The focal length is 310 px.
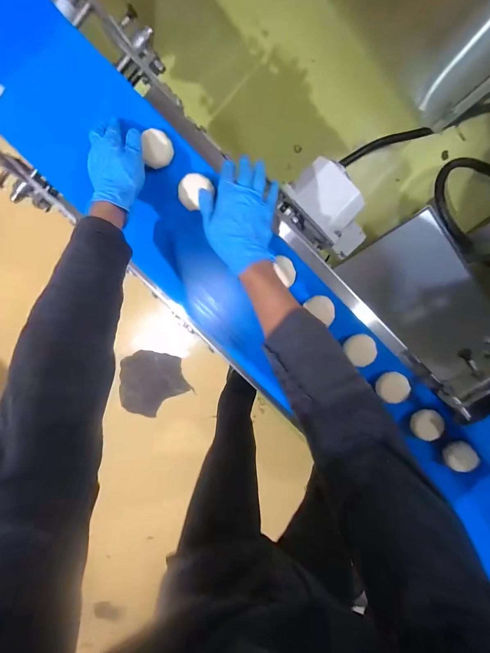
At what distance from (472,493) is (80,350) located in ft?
2.162

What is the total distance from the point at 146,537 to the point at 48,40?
1661mm

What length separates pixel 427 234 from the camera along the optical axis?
923mm

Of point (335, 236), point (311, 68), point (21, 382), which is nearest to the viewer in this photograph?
point (21, 382)

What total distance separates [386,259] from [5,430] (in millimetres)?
1055

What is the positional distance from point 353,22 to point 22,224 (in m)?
1.641

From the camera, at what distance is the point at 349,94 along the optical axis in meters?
1.054

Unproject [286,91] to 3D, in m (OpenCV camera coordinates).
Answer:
(0.144, -0.809, 1.054)

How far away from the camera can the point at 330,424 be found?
0.299 m

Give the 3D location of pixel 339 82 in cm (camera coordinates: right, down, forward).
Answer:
(31.8, -82.6, 103.8)

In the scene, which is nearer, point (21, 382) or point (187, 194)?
point (21, 382)

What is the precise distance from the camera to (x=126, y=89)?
0.486 m

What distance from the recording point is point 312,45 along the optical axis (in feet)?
3.285

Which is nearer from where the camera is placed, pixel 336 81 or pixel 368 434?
pixel 368 434

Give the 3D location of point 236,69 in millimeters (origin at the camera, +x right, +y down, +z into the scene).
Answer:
(-30, -878, 1047)

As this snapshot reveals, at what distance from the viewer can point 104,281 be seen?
1.088ft

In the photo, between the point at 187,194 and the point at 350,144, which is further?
the point at 350,144

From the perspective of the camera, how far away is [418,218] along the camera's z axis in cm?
92.0

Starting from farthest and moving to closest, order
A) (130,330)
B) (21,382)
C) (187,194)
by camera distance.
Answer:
(130,330), (187,194), (21,382)

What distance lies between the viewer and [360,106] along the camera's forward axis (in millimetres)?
1065

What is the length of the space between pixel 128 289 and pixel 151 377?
0.375 m

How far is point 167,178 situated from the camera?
482 mm

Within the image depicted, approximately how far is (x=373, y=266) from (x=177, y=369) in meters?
0.836
